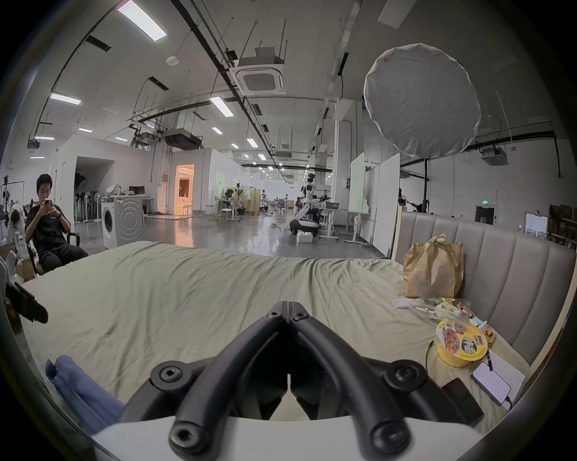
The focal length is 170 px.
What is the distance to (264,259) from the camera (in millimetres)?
957

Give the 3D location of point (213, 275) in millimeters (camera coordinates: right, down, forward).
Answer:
(-330, 197, 688)

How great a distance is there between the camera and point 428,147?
82.4 centimetres

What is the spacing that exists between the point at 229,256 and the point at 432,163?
9.602 metres

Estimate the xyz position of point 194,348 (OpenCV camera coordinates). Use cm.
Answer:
(-22.0, 27.5, 29.8)

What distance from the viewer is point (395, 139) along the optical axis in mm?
952

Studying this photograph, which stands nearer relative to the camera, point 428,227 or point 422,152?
point 428,227

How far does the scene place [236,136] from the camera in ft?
22.185

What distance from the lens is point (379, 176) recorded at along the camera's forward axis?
307.4cm

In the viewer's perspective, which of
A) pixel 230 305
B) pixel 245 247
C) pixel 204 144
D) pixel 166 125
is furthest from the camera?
pixel 204 144

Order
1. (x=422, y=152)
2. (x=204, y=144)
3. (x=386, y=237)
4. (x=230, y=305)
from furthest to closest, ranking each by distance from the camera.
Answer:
1. (x=204, y=144)
2. (x=386, y=237)
3. (x=422, y=152)
4. (x=230, y=305)

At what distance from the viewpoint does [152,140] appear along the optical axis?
4980 mm

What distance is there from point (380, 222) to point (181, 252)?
3177 mm

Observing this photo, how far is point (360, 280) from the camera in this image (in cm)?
74.4

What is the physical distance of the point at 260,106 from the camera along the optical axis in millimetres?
5686

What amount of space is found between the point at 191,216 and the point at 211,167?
218.9 centimetres

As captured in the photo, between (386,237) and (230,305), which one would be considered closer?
(230,305)

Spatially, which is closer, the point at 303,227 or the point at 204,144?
the point at 303,227

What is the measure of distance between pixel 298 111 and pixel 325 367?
7.450m

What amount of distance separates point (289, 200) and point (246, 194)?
6.062 feet

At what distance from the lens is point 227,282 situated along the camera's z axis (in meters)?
0.648

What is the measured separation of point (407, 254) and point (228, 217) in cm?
580.6

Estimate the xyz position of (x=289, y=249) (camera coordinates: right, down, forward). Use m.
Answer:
(0.008, 0.337, 3.007)
